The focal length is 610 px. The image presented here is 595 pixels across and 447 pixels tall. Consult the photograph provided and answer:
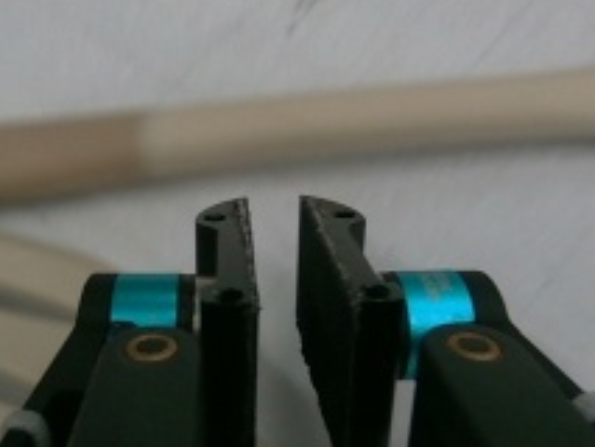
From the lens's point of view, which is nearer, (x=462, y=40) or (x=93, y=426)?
(x=93, y=426)

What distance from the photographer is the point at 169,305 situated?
81mm

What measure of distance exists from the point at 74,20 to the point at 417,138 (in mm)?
108

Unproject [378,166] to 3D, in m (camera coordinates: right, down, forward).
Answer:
(0.017, -0.012, 0.136)

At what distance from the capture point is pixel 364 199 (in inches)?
5.24

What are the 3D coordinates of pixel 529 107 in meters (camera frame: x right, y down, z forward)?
(0.047, -0.024, 0.133)

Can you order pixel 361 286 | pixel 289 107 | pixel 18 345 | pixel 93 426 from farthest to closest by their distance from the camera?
1. pixel 289 107
2. pixel 18 345
3. pixel 361 286
4. pixel 93 426

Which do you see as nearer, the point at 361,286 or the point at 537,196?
the point at 361,286

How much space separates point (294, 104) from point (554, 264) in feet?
0.202

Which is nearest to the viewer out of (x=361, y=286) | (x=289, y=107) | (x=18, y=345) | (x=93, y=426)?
(x=93, y=426)

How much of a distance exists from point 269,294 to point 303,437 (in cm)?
2.8

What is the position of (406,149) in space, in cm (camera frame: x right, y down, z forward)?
(2.3, -1.6, 13.7)

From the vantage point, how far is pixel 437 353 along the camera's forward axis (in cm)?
7.0

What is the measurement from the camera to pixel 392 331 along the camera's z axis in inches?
2.98

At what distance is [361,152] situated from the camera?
0.452 feet

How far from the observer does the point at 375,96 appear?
137 mm

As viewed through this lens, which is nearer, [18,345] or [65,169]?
[18,345]

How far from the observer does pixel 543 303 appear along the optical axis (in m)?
0.118

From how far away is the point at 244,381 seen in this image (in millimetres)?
76

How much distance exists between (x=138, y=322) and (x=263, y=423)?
3.2 centimetres

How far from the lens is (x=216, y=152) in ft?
0.451

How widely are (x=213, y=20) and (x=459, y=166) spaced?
0.252 feet
